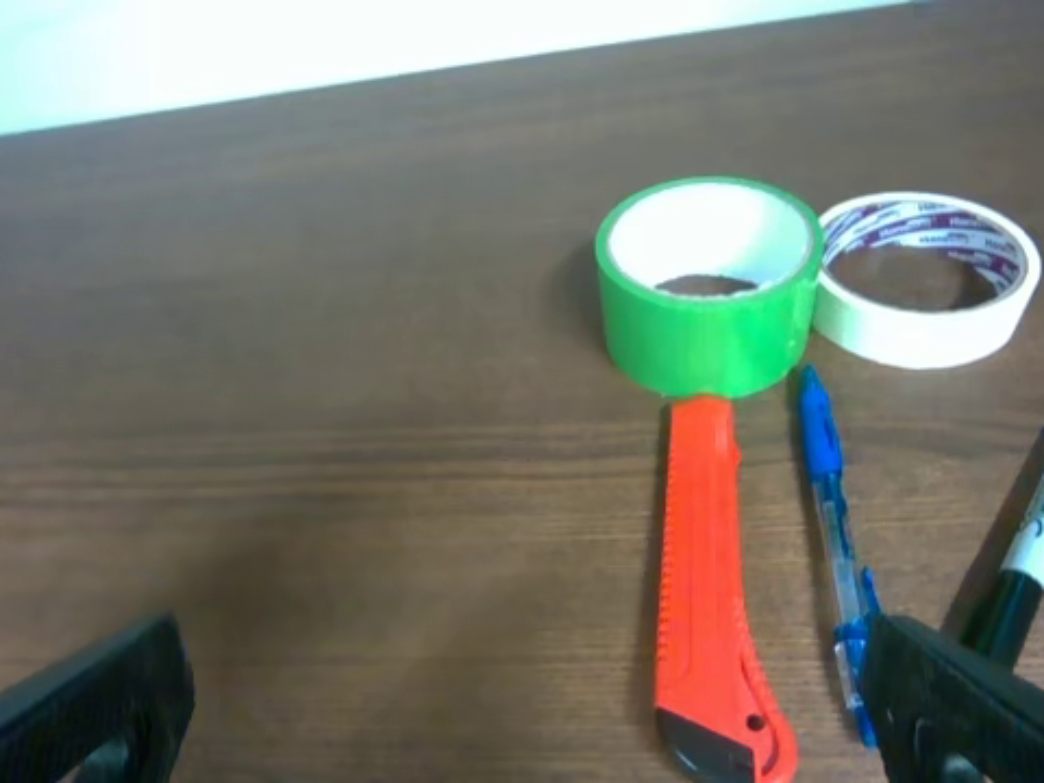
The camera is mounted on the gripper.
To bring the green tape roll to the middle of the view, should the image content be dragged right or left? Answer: left
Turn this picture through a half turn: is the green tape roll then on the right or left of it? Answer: left
